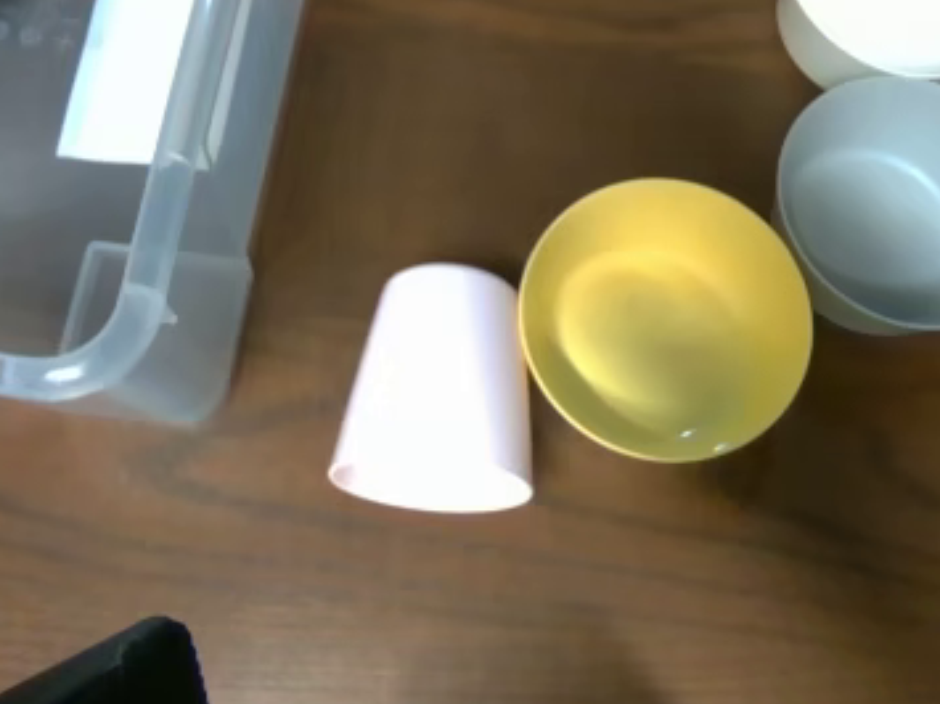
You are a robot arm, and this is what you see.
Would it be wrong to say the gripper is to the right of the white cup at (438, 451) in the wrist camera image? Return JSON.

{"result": "no"}

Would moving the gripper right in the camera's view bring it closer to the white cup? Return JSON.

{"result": "no"}

